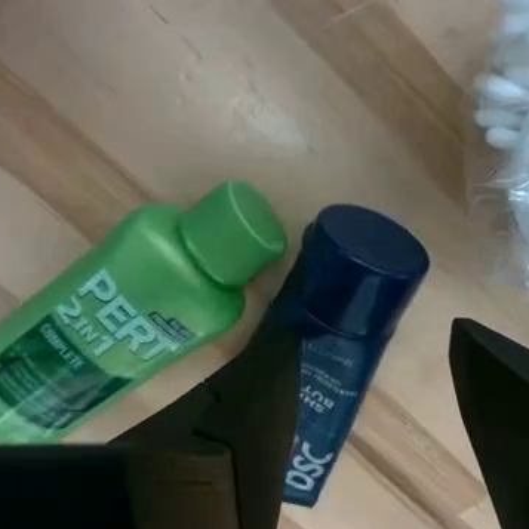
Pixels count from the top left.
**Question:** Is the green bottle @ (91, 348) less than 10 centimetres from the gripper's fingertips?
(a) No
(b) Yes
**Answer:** (b)

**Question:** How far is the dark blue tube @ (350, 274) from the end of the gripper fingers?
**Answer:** 19 millimetres

